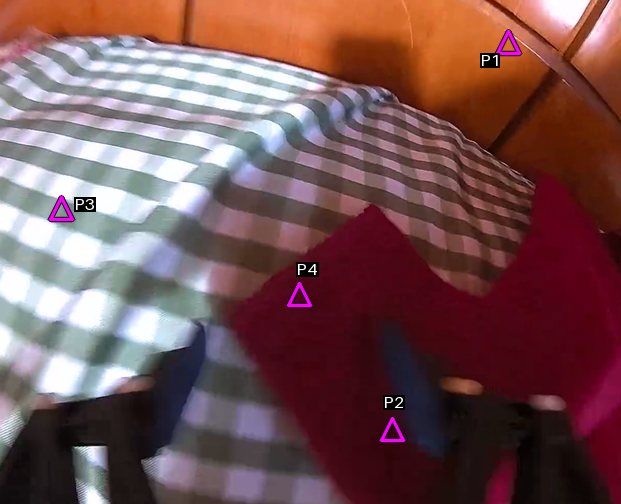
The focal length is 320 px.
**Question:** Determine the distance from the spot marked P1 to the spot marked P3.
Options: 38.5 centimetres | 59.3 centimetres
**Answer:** 38.5 centimetres

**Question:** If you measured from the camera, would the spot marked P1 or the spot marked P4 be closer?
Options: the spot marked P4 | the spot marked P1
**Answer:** the spot marked P4

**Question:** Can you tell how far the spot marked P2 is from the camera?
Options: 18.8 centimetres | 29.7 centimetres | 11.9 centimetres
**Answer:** 11.9 centimetres

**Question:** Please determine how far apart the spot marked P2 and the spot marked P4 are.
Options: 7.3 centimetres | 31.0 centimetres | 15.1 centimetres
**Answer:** 7.3 centimetres

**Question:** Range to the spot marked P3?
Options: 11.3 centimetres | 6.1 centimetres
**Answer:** 11.3 centimetres

